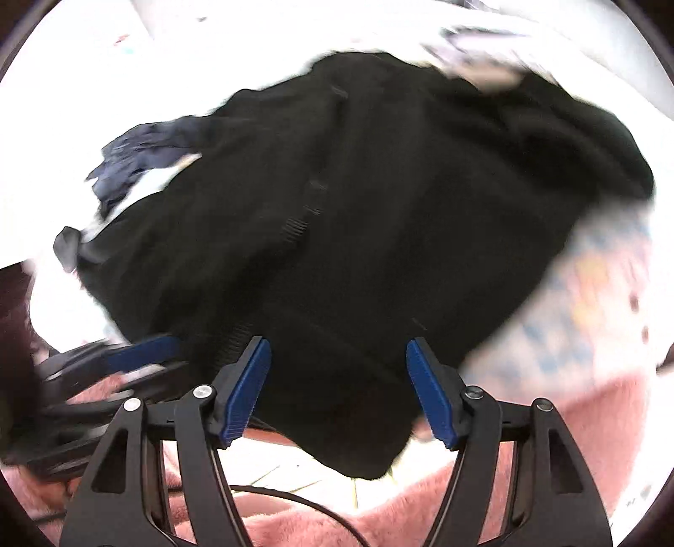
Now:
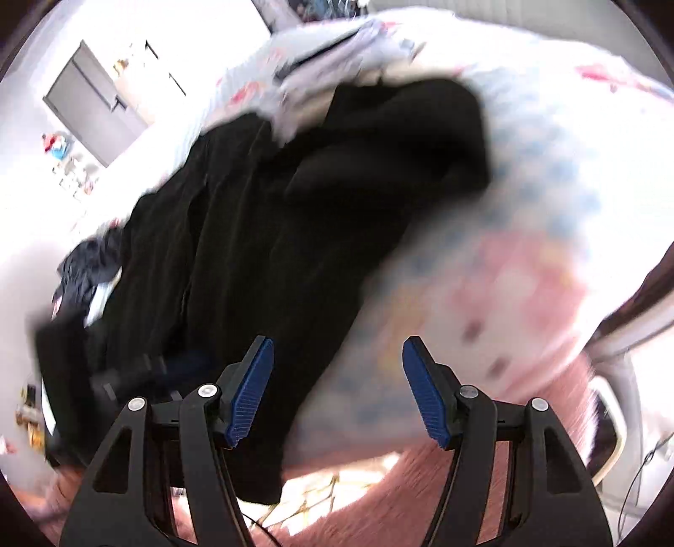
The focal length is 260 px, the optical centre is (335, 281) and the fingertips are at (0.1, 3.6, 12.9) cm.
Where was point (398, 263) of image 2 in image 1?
[580, 232]
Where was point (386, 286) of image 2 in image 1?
[572, 248]
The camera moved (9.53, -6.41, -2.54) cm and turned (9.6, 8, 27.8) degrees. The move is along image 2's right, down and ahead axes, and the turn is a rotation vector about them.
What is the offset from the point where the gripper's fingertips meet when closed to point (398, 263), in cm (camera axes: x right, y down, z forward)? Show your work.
Match in image 1: (580, 232)
Lens distortion: too large to triangulate
Estimated depth ≈ 18.6 cm
Right of the camera = (x - centre x) * depth / focal length = (398 - 335) * 18.6 / 260 = 4.5 cm
Down from the camera = (y - centre y) * depth / focal length = (263 - 281) * 18.6 / 260 = -1.3 cm
Offset = (right, down, depth) - fingertips = (4.5, -1.3, 18.6) - (0.1, 3.6, 12.9) = (4.4, -4.9, 5.7) cm
Between the fingers? no
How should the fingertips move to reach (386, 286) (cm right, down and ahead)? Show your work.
Match in image 1: (572, 248)
Lens distortion: too large to triangulate
Estimated depth ≈ 18.3 cm
Right of the camera = (x - centre x) * depth / focal length = (386 - 335) * 18.3 / 260 = 3.6 cm
Down from the camera = (y - centre y) * depth / focal length = (286 - 281) * 18.3 / 260 = 0.4 cm
Offset = (right, down, depth) - fingertips = (3.6, 0.4, 18.3) - (0.1, 3.6, 12.9) = (3.5, -3.2, 5.4) cm
Between the fingers? no
